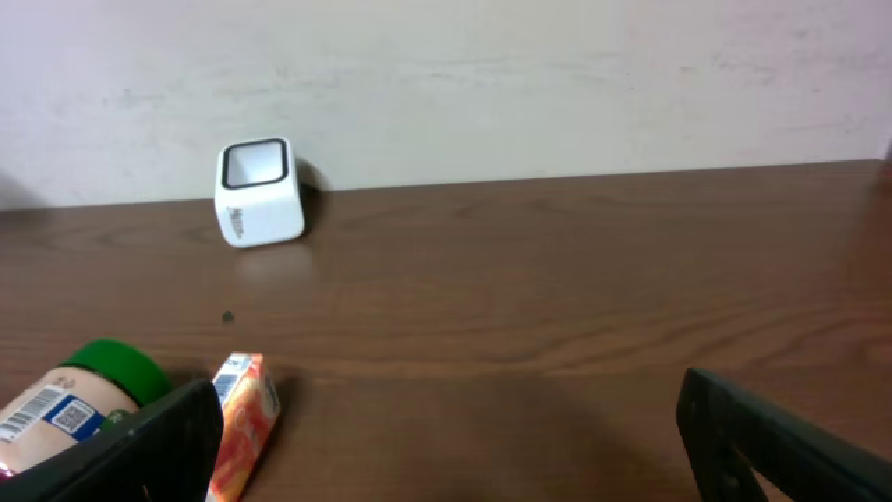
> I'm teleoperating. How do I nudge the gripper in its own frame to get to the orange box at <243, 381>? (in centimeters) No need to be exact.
left: 11 cm; down: 10 cm; forward: 13 cm
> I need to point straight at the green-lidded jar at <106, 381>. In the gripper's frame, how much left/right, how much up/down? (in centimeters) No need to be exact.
left: 19 cm; down: 10 cm
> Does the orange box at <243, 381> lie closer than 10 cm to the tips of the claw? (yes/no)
no
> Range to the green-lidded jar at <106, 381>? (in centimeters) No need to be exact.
roughly 26 cm
